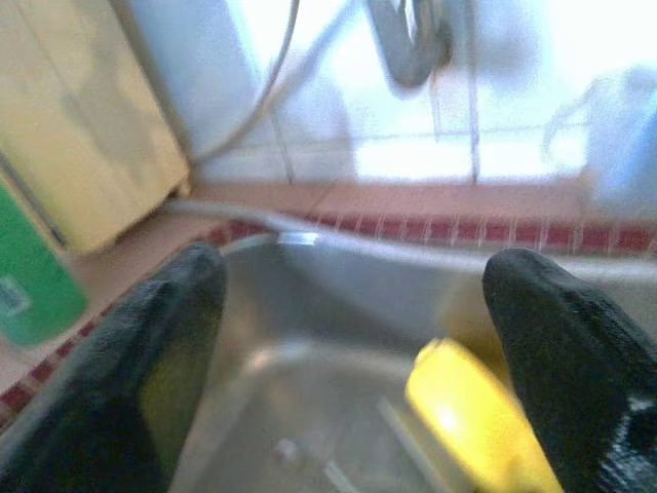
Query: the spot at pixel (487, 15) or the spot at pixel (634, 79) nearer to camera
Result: The spot at pixel (634, 79)
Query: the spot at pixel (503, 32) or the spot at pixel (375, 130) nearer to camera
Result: The spot at pixel (503, 32)
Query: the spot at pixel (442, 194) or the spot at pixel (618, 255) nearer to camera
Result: The spot at pixel (618, 255)
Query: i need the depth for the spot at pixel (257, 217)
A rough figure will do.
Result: ~37 cm
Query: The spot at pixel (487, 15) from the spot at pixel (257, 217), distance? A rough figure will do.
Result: ~23 cm
